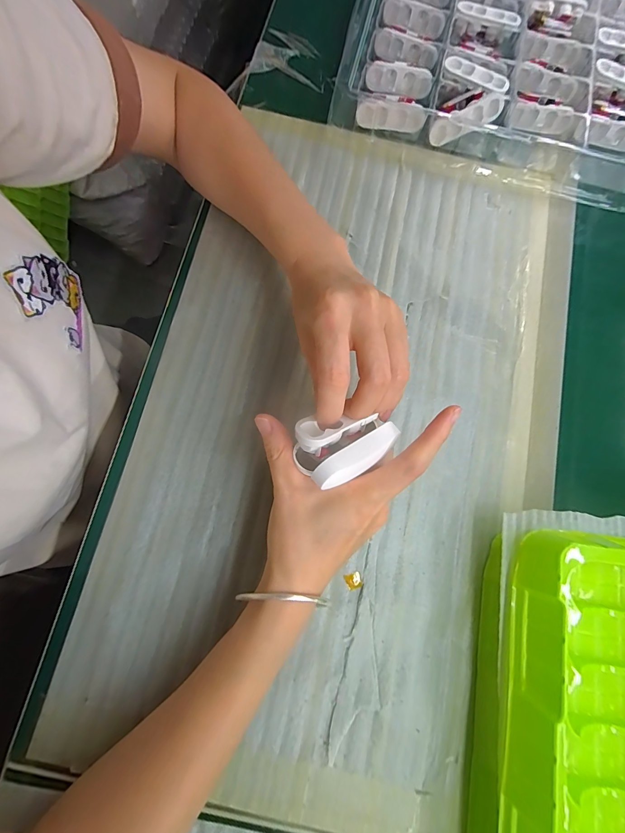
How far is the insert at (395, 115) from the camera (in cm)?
32.4
